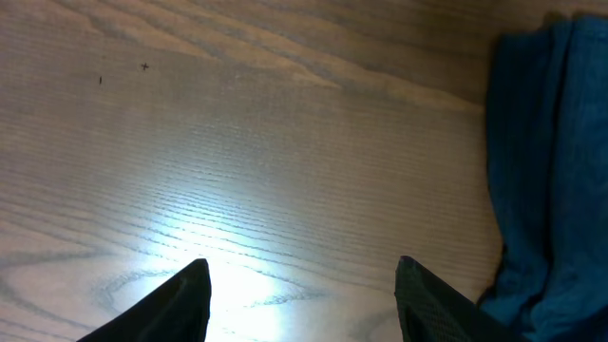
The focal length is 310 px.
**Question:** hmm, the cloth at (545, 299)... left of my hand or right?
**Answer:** right

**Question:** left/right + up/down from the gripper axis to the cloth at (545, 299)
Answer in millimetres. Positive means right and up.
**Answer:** [205, -135]

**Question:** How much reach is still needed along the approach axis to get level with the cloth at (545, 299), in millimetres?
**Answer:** 118

